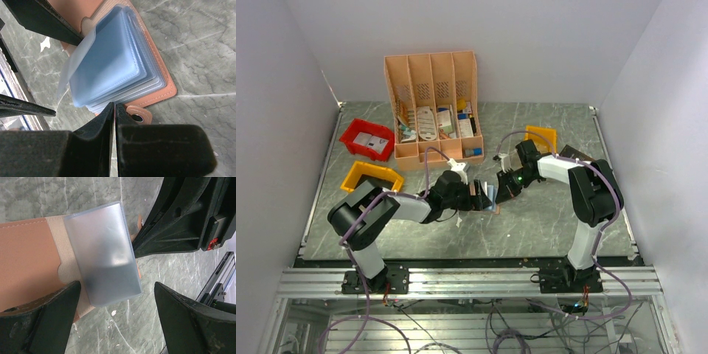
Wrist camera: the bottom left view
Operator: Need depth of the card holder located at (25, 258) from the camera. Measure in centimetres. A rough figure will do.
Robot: approx. 12 centimetres
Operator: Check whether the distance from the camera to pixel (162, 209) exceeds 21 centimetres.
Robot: no
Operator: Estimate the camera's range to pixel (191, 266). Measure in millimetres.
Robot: approx. 325 millimetres
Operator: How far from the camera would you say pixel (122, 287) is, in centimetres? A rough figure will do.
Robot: approx. 15 centimetres
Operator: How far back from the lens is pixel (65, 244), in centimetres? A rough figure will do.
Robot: approx. 15 centimetres
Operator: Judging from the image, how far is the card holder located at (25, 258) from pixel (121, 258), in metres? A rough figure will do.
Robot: approx. 0.08 metres
